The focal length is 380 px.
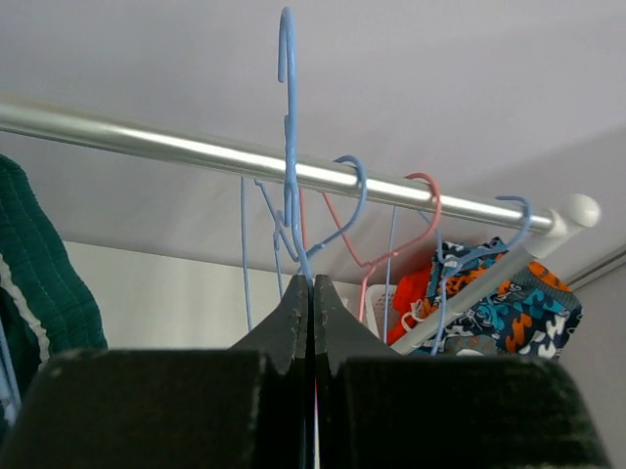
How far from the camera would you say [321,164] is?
230 millimetres

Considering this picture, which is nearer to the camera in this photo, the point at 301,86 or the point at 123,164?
the point at 301,86

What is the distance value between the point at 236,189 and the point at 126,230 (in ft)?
0.715

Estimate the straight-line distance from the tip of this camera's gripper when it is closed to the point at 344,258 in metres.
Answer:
0.633

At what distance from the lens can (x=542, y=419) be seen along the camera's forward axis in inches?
1.17

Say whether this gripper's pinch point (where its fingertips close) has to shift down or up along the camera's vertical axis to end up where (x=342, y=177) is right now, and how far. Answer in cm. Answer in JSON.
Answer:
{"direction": "up", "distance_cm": 5.2}

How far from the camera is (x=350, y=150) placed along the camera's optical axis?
550mm

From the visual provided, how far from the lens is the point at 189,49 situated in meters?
0.410

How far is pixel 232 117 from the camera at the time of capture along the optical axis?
48.6cm

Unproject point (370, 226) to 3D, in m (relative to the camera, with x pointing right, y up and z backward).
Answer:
(0.103, 0.013, -0.699)

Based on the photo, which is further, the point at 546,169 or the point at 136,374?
the point at 546,169

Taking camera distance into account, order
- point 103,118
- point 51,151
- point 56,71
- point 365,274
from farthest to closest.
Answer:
1. point 365,274
2. point 51,151
3. point 56,71
4. point 103,118

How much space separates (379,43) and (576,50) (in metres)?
0.245

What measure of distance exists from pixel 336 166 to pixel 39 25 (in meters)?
0.360

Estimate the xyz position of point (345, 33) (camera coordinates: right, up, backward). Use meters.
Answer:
(0.035, 0.216, -0.411)

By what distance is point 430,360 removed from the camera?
0.033 metres

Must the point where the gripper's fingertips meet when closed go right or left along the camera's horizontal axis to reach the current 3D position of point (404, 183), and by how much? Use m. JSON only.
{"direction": "right", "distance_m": 0.063}

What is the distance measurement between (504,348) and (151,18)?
0.669m

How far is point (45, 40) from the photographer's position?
1.277 ft

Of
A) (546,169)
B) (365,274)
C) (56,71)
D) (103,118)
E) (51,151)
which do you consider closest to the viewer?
(103,118)

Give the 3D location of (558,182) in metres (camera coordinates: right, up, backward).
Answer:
(0.418, 0.087, -0.643)

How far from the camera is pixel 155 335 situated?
625 millimetres

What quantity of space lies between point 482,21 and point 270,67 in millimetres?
240

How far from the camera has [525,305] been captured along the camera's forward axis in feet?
2.045

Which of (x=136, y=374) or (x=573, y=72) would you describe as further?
(x=573, y=72)

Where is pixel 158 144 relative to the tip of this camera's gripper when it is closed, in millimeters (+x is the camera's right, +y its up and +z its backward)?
(-76, 63, -43)

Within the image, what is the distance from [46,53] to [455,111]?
48.5 centimetres
